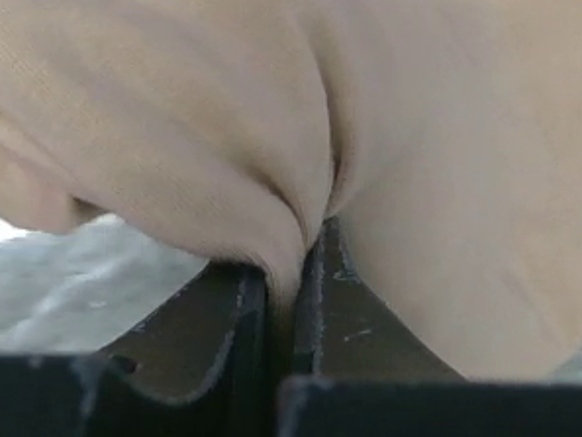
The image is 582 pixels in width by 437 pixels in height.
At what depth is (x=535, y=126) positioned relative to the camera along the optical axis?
237 mm

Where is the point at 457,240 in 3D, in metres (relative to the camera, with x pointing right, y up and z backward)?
(0.047, -0.006, -0.218)

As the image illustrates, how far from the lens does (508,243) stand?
0.232 meters

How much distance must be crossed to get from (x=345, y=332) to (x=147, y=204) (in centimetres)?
4.5

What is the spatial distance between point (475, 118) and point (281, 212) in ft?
0.366

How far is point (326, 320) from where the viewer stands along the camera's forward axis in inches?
3.63

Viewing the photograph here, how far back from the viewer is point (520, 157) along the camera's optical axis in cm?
23.4

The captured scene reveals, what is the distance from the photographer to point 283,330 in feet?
0.305

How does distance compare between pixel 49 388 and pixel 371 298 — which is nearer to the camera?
pixel 49 388

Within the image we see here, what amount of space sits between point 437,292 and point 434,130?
0.148ft

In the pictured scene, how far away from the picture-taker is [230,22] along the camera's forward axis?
0.158m

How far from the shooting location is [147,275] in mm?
281

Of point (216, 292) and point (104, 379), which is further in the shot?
point (216, 292)

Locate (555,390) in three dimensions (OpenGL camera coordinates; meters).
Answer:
(0.012, -0.007, -0.034)

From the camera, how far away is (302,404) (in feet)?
0.112

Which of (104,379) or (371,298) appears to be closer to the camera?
(104,379)

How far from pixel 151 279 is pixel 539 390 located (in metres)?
0.256

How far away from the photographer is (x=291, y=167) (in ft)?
0.471

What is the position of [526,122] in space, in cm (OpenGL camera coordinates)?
(7.4, 3.0, -23.5)

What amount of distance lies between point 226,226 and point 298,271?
0.053 feet

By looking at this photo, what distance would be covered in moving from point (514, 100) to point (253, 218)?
0.137 meters
